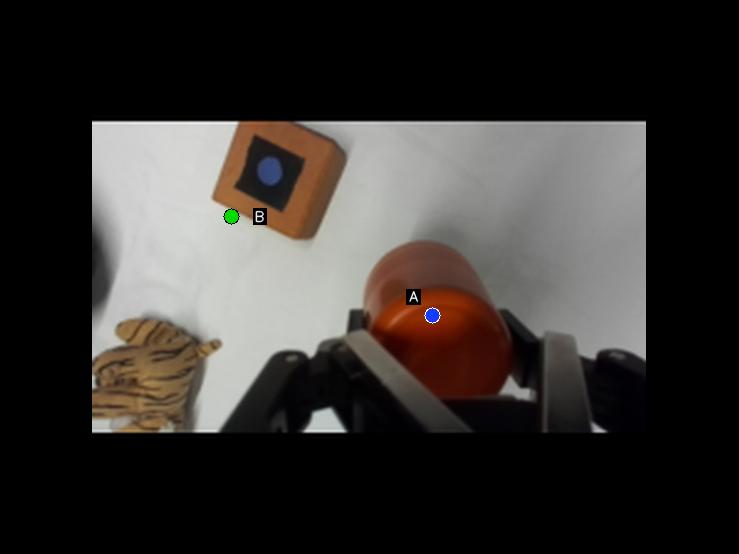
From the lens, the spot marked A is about 120 millimetres away.
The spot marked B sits 302 millimetres from the camera.
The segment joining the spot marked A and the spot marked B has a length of 257 millimetres.
